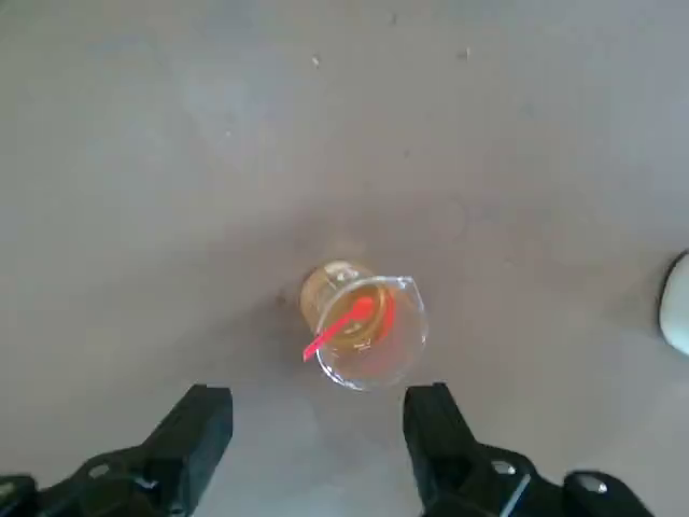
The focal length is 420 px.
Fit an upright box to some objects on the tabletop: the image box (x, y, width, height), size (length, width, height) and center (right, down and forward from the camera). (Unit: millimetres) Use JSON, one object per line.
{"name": "clear plastic cup", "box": [299, 261, 128, 130], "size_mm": [79, 76, 95], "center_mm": [8, 43, 318]}

